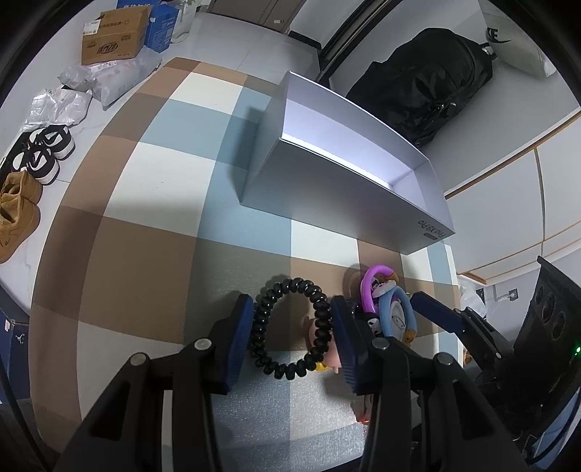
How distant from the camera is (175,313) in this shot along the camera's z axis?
10.4cm

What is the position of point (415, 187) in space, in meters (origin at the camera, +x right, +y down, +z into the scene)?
(0.142, -0.068, 0.219)

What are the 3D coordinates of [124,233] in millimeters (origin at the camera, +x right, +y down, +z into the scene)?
(-95, -8, 103)

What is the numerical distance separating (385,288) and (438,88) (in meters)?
0.447

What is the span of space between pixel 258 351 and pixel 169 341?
1.92 inches

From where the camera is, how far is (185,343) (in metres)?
0.101

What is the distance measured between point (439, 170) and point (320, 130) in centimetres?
40.2

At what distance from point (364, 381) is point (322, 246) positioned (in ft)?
0.377

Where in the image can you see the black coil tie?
(291, 327)

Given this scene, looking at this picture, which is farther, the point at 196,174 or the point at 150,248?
the point at 196,174

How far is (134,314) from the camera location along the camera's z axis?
92 millimetres

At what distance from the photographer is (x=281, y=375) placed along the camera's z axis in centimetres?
10.8

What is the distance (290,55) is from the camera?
125.8 centimetres

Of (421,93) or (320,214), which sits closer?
(320,214)

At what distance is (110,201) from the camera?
4.02 inches

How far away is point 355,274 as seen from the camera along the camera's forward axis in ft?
0.569

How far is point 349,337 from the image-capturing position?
0.270ft

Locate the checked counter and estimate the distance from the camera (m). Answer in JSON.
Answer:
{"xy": [137, 276], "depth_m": 0.100}

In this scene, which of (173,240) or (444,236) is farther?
(444,236)
